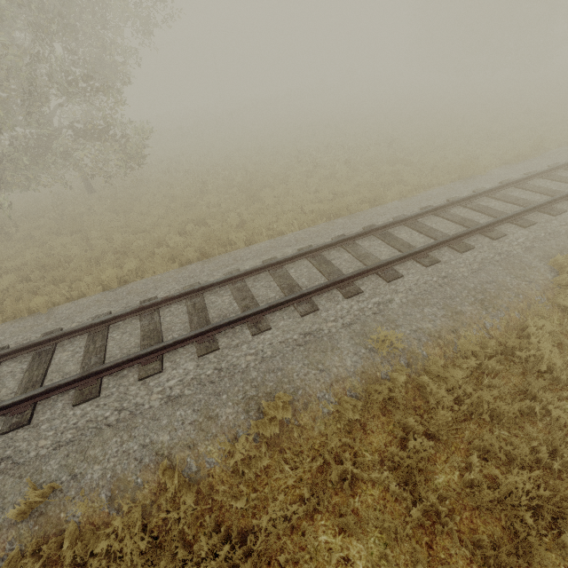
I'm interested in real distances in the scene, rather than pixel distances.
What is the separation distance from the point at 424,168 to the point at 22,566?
1609cm

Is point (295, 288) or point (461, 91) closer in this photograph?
point (295, 288)

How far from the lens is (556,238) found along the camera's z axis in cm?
714

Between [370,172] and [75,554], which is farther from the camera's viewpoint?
[370,172]

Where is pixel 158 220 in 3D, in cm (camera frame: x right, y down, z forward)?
(-551, -278, 1245)

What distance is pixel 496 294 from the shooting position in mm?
5918

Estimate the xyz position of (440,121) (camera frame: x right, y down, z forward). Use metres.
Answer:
(11.54, -12.00, 20.92)

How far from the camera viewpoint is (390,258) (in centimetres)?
671

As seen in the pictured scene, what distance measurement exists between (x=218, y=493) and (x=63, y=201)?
17.6 meters

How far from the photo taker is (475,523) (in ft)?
11.6

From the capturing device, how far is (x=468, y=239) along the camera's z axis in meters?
7.37

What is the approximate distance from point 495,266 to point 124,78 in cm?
2061

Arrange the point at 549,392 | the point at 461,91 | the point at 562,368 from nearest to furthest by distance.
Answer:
the point at 549,392, the point at 562,368, the point at 461,91

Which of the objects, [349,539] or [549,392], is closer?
[349,539]

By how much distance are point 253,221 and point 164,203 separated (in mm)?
6044

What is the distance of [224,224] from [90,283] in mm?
4600

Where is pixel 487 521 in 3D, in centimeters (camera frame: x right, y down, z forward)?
(234, 273, 326)

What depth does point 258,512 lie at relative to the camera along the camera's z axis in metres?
3.88

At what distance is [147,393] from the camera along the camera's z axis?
4.92 metres

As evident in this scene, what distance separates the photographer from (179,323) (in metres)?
6.22

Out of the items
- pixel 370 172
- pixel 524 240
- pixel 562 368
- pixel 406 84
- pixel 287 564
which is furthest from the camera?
pixel 406 84

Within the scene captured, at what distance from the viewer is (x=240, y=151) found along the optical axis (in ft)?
70.0
